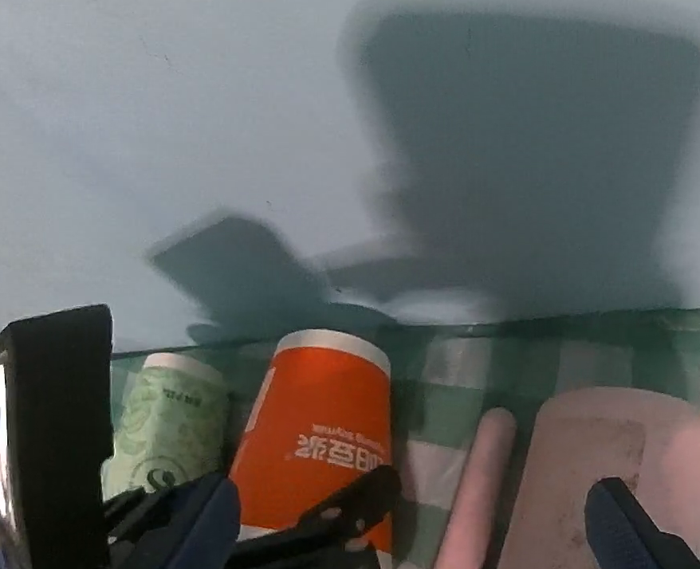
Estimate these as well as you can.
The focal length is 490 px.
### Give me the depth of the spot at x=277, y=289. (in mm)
approximately 252 mm

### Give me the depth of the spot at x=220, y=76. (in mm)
approximately 129 mm

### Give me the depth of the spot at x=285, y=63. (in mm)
approximately 122 mm

